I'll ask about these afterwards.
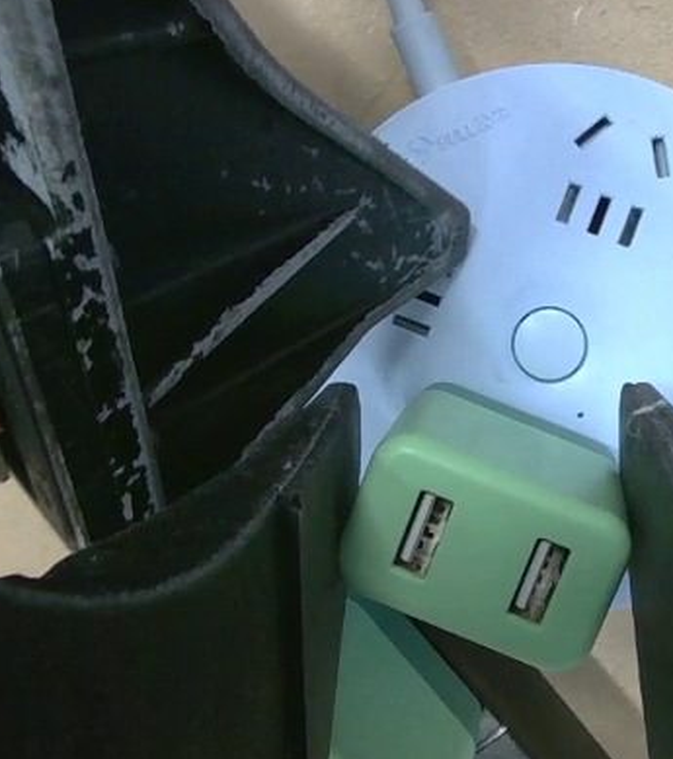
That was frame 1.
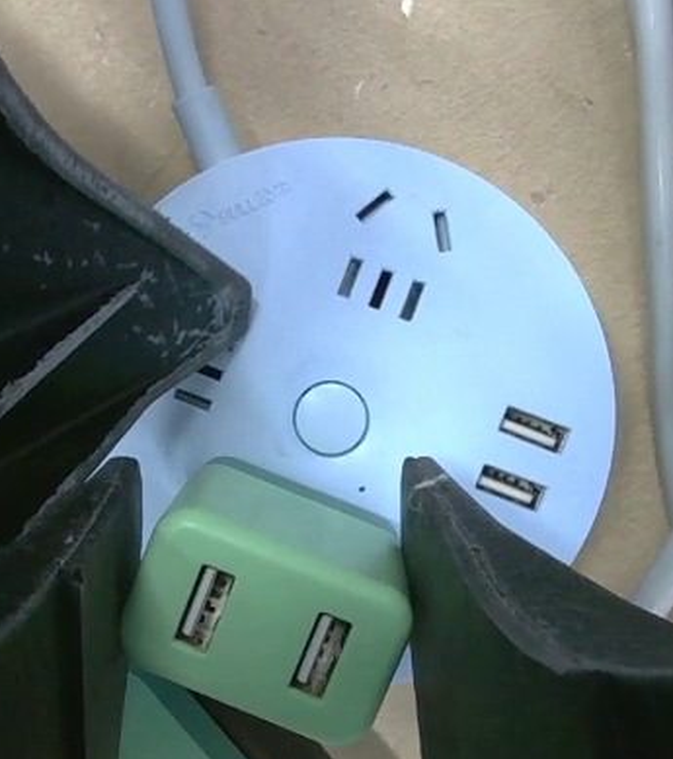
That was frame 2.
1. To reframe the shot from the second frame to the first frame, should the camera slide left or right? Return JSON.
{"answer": "left"}
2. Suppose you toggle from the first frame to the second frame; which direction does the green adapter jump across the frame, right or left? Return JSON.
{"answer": "left"}
